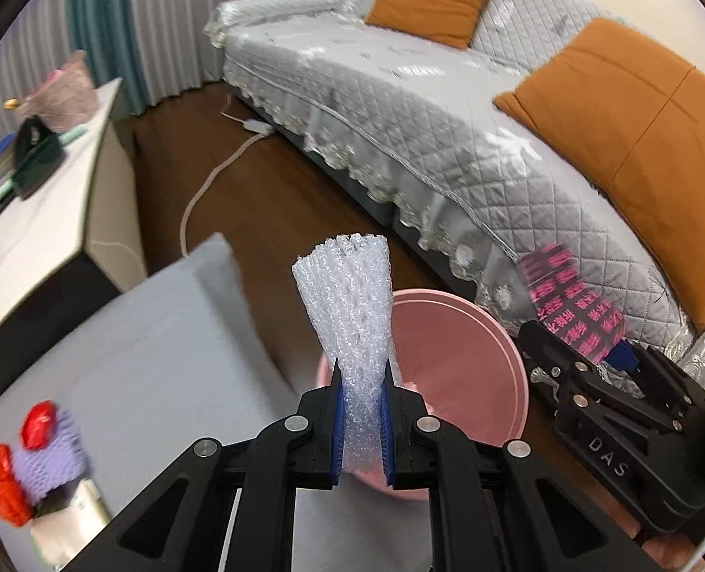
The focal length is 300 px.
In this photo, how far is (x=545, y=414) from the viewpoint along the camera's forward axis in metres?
0.529

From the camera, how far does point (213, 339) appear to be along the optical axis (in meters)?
0.278

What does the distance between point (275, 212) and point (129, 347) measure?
24.33 inches

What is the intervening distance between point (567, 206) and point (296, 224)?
65.6 centimetres

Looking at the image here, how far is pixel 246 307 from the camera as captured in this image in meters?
0.373

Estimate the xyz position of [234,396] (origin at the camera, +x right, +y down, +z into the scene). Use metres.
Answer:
(-0.112, 0.103, 0.248)

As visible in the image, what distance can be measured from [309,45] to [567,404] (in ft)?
3.023

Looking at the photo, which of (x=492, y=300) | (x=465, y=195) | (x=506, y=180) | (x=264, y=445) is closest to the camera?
(x=264, y=445)

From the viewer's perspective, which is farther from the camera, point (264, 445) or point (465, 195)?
point (465, 195)

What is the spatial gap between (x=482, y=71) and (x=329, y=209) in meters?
0.591

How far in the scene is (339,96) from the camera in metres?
0.560

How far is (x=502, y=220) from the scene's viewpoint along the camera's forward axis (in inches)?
15.43

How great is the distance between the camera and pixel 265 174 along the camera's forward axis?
90.5cm

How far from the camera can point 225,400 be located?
24.5 centimetres

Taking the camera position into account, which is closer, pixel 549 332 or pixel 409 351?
pixel 549 332

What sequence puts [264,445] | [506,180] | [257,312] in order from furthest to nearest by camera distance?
1. [257,312]
2. [506,180]
3. [264,445]

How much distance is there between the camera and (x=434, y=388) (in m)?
0.501

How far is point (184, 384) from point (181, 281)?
0.410 ft

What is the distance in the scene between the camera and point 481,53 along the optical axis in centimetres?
72.1

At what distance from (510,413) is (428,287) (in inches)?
16.85

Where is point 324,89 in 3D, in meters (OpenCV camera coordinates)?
(-0.069, -0.467, 0.587)

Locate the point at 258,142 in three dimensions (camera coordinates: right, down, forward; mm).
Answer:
(-372, -563, 1020)
